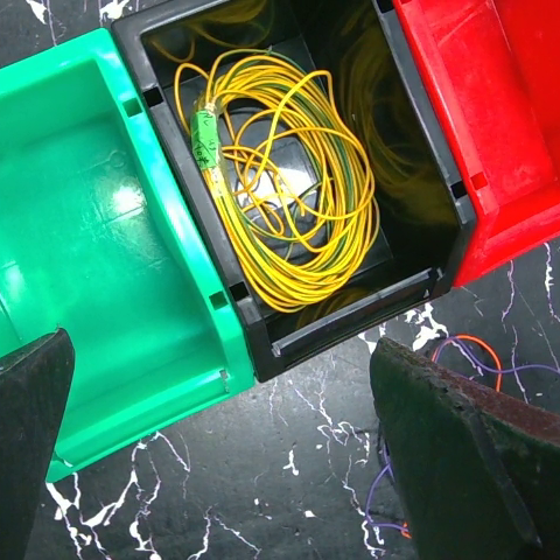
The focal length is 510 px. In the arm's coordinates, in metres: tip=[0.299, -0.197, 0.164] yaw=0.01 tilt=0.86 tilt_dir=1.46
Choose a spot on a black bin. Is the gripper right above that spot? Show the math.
Black bin: pixel (338, 35)
Spot straight below the gripper: (186, 310)
Error right in the picture ≈ 0.074 m
Error up in the picture ≈ 0.142 m
Picture right, in the arm's axes = (cos(yaw), sin(yaw)) = (cos(0.01), sin(0.01)) = (1.000, 0.010)
Picture up, in the arm's axes = (-sin(yaw), cos(yaw)) = (-0.010, 1.000)
Move = error right × picture right + error up × picture up = 0.074 × (1.000, 0.010) + 0.142 × (-0.010, 1.000) = (0.073, 0.143) m
New position = tip + move = (0.299, -0.197) + (0.073, 0.143) = (0.372, -0.054) m
Length of the move = √(0.073² + 0.143²) = 0.161 m
Lined up (within 0.02 m)? 0.161 ≥ 0.02, so no
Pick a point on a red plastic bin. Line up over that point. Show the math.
Red plastic bin: pixel (548, 72)
Spot straight below the gripper: (186, 310)
Error right in the picture ≈ 0.205 m
Error up in the picture ≈ 0.137 m
Picture right, in the arm's axes = (cos(yaw), sin(yaw)) = (cos(0.01), sin(0.01)) = (1.000, 0.010)
Picture up, in the arm's axes = (-sin(yaw), cos(yaw)) = (-0.010, 1.000)
Move = error right × picture right + error up × picture up = 0.205 × (1.000, 0.010) + 0.137 × (-0.010, 1.000) = (0.204, 0.139) m
New position = tip + move = (0.299, -0.197) + (0.204, 0.139) = (0.503, -0.058) m
Length of the move = √(0.204² + 0.139²) = 0.247 m
Already lined up (within 0.02 m)? 0.247 ≥ 0.02, so no
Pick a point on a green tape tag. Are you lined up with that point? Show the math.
Green tape tag: pixel (204, 137)
Spot straight below the gripper: (186, 310)
Error right in the picture ≈ 0.005 m
Error up in the picture ≈ 0.085 m
Picture right, in the arm's axes = (cos(yaw), sin(yaw)) = (cos(0.01), sin(0.01)) = (1.000, 0.010)
Picture up, in the arm's axes = (-sin(yaw), cos(yaw)) = (-0.010, 1.000)
Move = error right × picture right + error up × picture up = 0.005 × (1.000, 0.010) + 0.085 × (-0.010, 1.000) = (0.004, 0.085) m
New position = tip + move = (0.299, -0.197) + (0.004, 0.085) = (0.303, -0.112) m
Length of the move = √(0.004² + 0.085²) = 0.085 m
Lined up (within 0.02 m)? 0.085 ≥ 0.02, so no
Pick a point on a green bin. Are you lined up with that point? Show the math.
Green bin: pixel (9, 175)
Spot straight below the gripper: (186, 310)
Error right in the picture ≈ -0.097 m
Error up in the picture ≈ 0.074 m
Picture right, in the arm's axes = (cos(yaw), sin(yaw)) = (cos(0.01), sin(0.01)) = (1.000, 0.010)
Picture up, in the arm's axes = (-sin(yaw), cos(yaw)) = (-0.010, 1.000)
Move = error right × picture right + error up × picture up = -0.097 × (1.000, 0.010) + 0.074 × (-0.010, 1.000) = (-0.098, 0.073) m
New position = tip + move = (0.299, -0.197) + (-0.098, 0.073) = (0.201, -0.124) m
Length of the move = √((-0.098)² + 0.073²) = 0.122 m
Lined up (within 0.02 m)? 0.122 ≥ 0.02, so no
